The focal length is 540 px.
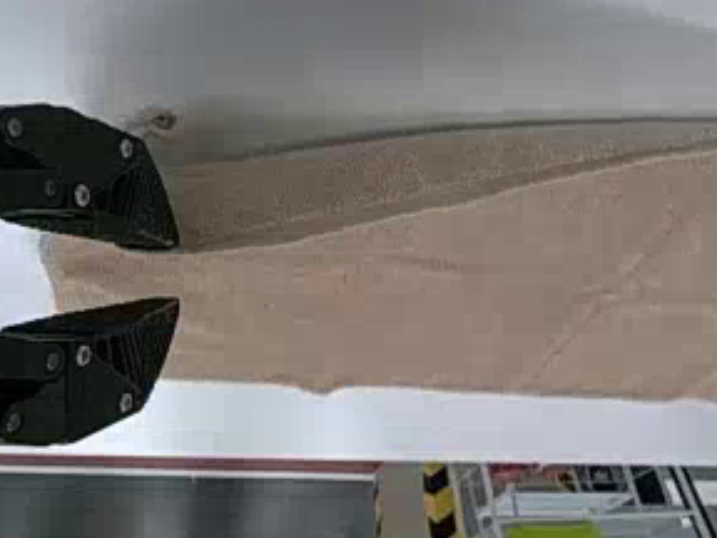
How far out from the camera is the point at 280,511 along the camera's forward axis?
360.8cm

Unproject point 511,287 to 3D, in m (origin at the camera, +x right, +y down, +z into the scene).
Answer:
(0.109, 0.013, 0.384)

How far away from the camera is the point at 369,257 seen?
0.347 m

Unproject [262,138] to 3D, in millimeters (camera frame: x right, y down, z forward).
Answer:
(-48, -65, 270)

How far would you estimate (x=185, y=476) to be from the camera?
296.1 centimetres

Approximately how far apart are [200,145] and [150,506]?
11.891 ft

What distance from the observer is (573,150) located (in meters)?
0.283

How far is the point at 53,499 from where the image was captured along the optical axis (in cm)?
306.3

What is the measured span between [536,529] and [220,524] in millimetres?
2776

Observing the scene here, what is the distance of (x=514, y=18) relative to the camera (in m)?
0.232

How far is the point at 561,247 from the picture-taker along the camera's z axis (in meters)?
0.353

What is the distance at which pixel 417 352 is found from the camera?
1.454 ft

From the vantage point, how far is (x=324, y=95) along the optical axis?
0.254m

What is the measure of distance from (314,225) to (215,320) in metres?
0.130

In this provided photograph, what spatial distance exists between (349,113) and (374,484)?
10.769ft

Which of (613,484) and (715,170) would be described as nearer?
(715,170)

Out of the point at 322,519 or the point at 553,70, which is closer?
the point at 553,70

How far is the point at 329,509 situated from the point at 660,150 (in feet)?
12.415

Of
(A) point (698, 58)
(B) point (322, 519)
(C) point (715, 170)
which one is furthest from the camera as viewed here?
(B) point (322, 519)

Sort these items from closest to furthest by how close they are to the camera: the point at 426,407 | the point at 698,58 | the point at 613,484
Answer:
the point at 698,58 → the point at 426,407 → the point at 613,484

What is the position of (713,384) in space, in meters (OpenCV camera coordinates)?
(0.362, 0.119, 0.545)

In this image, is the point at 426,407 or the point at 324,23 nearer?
the point at 324,23

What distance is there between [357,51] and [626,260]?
24.2cm
